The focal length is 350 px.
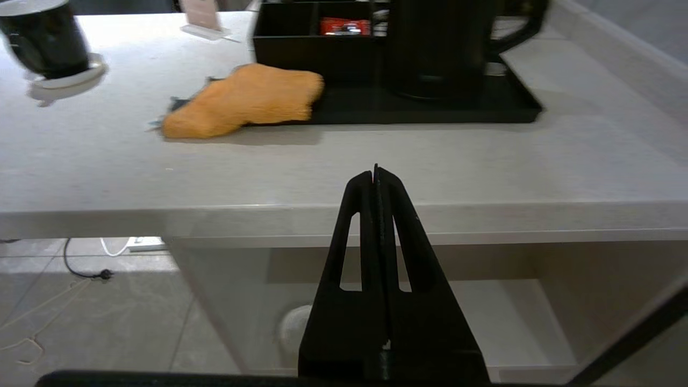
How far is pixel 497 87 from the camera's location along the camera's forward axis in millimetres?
447

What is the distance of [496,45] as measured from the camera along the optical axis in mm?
427

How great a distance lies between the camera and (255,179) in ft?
1.118

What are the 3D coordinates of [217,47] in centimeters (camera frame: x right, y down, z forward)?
(-21.9, -25.8, 59.0)

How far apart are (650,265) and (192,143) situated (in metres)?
0.581

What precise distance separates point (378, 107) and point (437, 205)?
0.169 meters

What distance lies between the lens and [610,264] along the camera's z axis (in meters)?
0.504

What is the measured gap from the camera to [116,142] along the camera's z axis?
1.281 feet

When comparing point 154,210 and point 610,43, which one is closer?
point 154,210

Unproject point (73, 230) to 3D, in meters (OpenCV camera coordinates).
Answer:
(-0.256, 0.031, 0.323)

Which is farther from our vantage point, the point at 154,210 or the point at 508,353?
the point at 508,353

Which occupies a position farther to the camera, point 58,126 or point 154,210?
point 58,126

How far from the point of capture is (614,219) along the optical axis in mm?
328

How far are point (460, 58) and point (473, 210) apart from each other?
0.199 meters

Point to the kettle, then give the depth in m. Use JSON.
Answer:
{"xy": [438, 48], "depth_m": 0.397}

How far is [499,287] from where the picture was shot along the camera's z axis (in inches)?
26.82

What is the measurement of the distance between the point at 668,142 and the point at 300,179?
15.82 inches

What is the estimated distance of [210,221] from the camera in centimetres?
32.1
